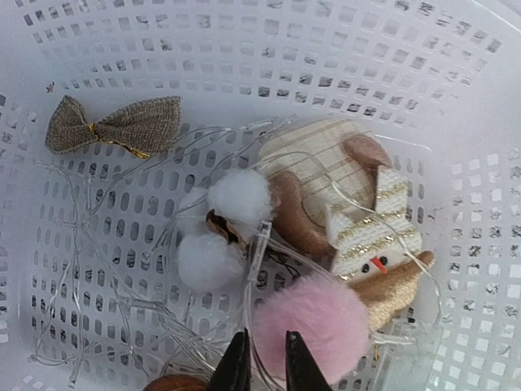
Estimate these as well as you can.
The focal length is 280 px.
For someone being photographed and looking back at this camera, is the burlap bow at x=143, y=126 on their left or right?
[a] right
[b] left
Answer: a
Imagine arms parked at each side of the frame. Which arm, right or left, would need to stretch more to reach the burlap bow at x=143, y=126?
[a] right
[b] left
Answer: a
